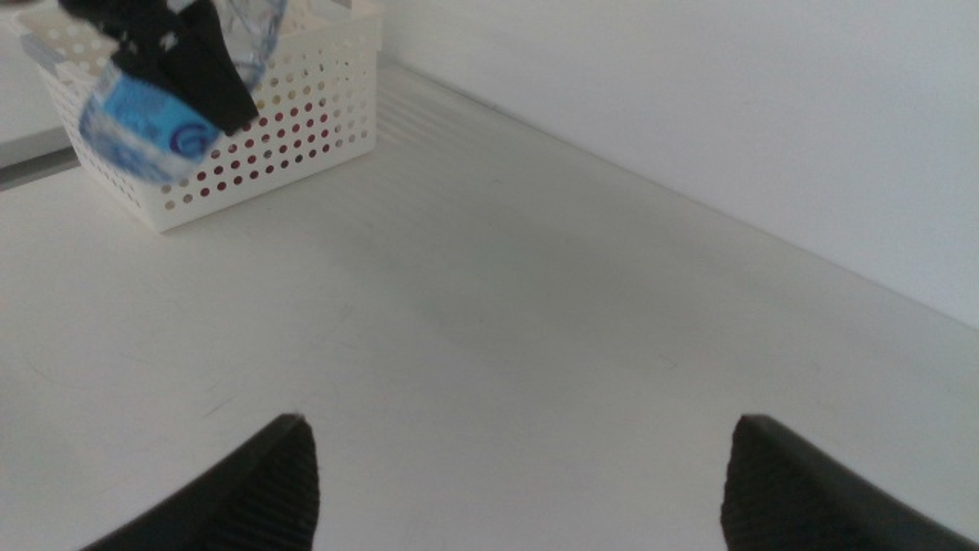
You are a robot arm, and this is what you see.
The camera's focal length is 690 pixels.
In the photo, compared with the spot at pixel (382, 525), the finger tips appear higher.
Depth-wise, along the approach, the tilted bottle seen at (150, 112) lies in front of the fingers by 261 millimeters.
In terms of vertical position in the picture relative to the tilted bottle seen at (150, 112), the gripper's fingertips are further down.
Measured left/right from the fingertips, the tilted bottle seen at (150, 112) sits 181 millimeters left.
